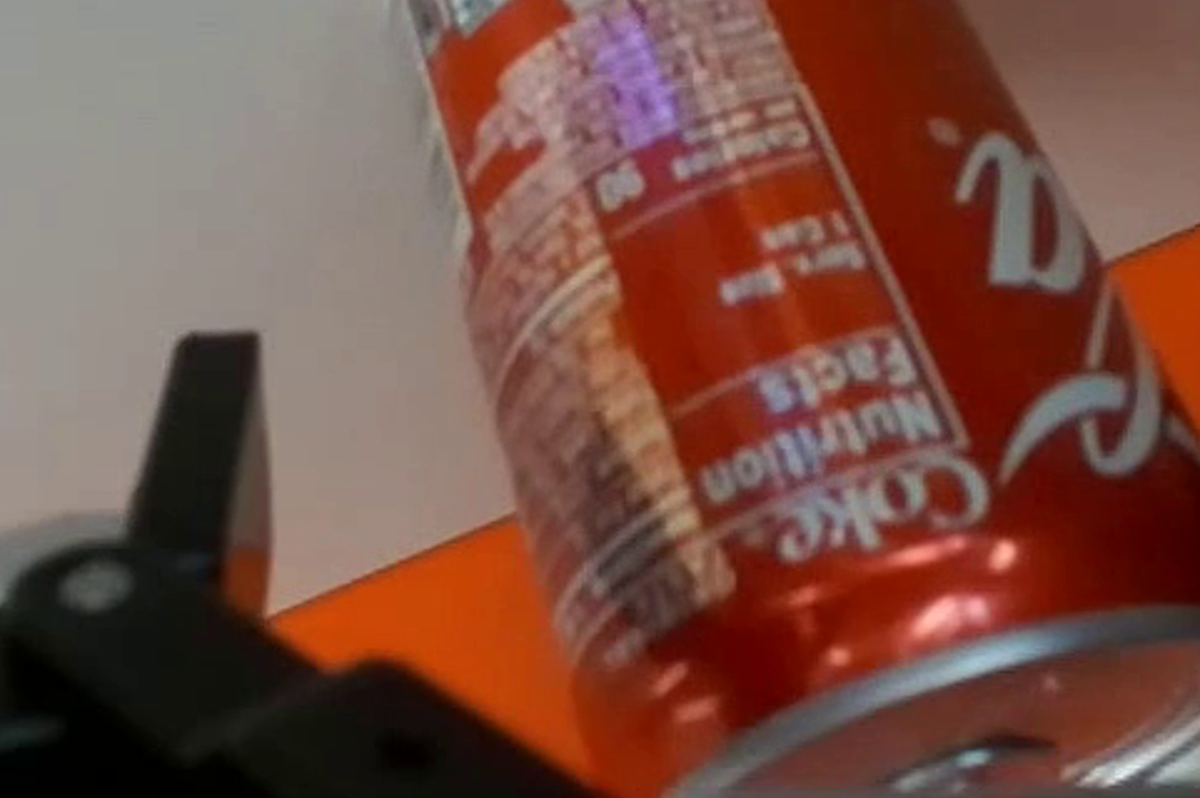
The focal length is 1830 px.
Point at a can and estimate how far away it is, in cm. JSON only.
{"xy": [879, 512], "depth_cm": 13.7}
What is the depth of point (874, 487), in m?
0.138
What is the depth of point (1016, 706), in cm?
13.5
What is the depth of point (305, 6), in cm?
21.0
